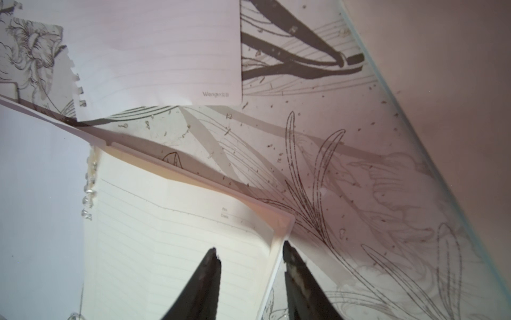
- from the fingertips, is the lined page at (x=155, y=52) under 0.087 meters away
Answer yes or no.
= no
